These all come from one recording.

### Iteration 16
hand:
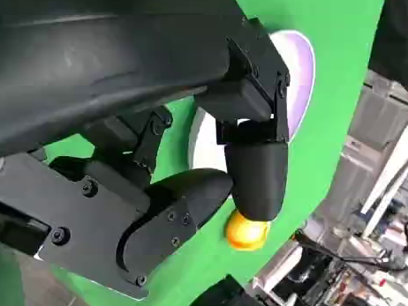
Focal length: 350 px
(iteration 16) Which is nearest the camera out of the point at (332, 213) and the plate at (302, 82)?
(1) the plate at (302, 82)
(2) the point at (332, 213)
(1) the plate at (302, 82)

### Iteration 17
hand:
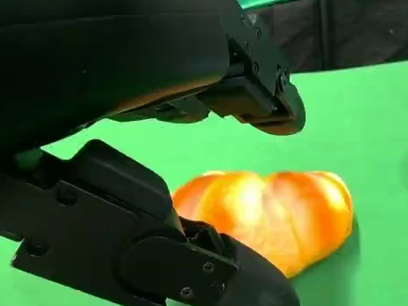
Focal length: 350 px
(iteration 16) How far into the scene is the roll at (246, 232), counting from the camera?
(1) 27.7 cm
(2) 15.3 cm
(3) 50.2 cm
(3) 50.2 cm
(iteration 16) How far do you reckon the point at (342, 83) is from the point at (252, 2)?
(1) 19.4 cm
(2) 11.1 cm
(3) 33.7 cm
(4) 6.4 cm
(3) 33.7 cm
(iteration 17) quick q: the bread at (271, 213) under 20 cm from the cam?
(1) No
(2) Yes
(2) Yes
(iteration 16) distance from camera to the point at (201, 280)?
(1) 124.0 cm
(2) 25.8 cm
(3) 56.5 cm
(3) 56.5 cm
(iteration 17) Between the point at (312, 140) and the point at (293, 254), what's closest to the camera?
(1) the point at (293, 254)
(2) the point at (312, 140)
(1) the point at (293, 254)
